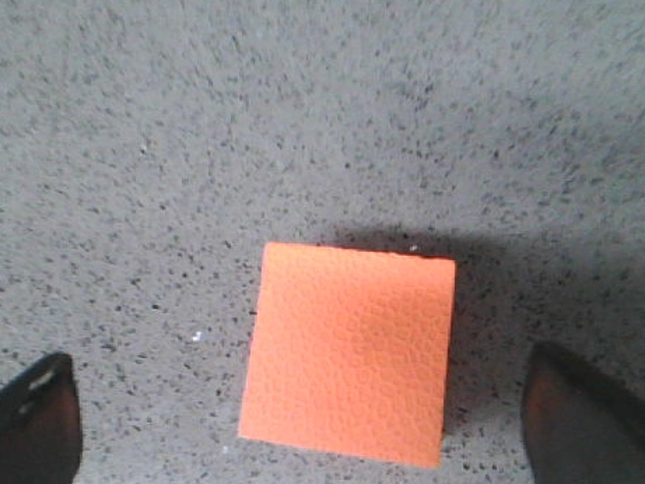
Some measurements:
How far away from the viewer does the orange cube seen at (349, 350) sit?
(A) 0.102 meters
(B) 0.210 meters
B
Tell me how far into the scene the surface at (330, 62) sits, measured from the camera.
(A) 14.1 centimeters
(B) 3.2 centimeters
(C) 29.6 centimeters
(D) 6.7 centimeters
C
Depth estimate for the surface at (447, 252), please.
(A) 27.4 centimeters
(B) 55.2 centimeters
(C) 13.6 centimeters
A
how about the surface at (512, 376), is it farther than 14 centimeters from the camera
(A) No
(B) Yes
B
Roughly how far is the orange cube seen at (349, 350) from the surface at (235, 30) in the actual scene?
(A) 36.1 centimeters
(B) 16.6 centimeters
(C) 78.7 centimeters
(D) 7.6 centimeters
B
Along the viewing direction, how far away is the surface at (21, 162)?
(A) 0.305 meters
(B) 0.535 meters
A
